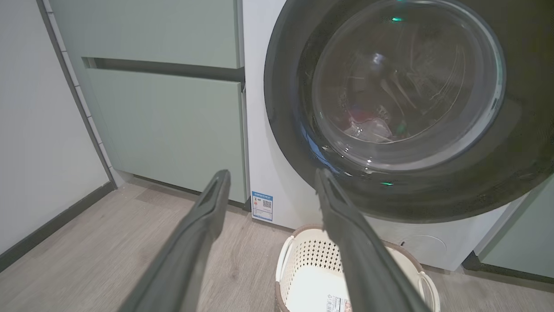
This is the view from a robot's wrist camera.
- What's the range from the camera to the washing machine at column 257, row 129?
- 21.2 in.
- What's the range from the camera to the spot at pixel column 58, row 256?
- 26.0 in.
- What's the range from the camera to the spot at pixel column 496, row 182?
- 14.7 in.
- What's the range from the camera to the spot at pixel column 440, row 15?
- 12.6 in.
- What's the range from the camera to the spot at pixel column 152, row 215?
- 31.8 in.
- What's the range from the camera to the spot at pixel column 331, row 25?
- 14.8 in.
